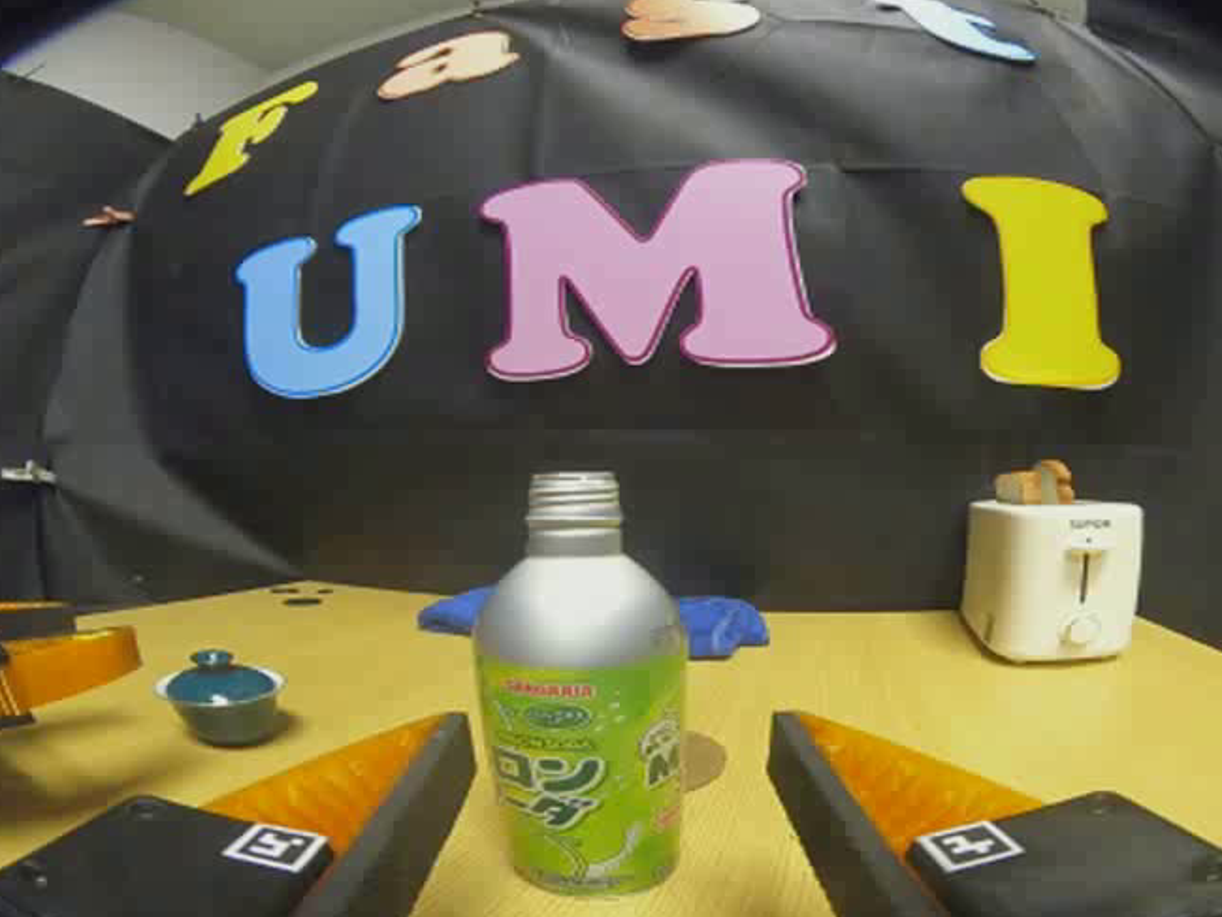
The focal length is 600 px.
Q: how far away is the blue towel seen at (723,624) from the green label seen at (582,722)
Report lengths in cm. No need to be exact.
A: approximately 41 cm
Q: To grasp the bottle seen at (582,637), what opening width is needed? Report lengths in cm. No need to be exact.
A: approximately 7 cm
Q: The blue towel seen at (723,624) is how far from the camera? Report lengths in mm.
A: approximately 571 mm
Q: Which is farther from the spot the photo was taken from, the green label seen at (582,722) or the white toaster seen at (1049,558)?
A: the white toaster
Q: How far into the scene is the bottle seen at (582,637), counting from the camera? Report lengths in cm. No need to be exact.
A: approximately 18 cm
